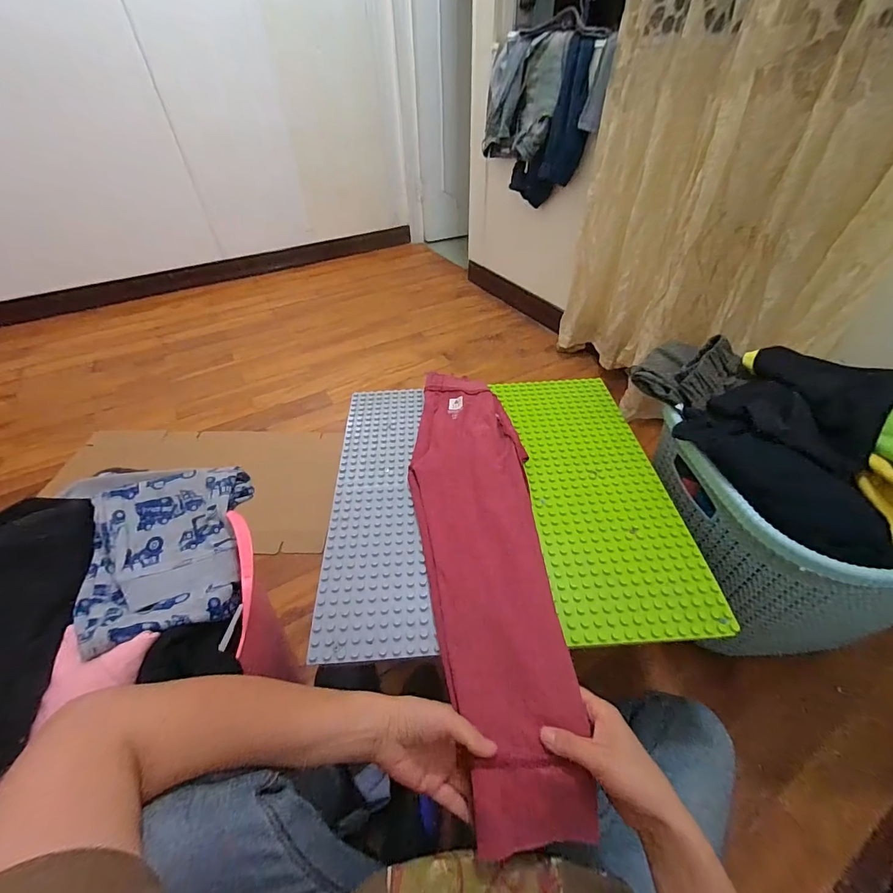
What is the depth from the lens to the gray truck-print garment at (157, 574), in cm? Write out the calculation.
Opposite edges: (59, 497), (251, 497)
Actual size across the view ~ 23.7 cm
Size in the image = 251 - 59 = 192 px
Focal length ~ 400 px
Depth = focal length * actual size / size in the image = 400 * 23.7 / 192 = 49.4 cm
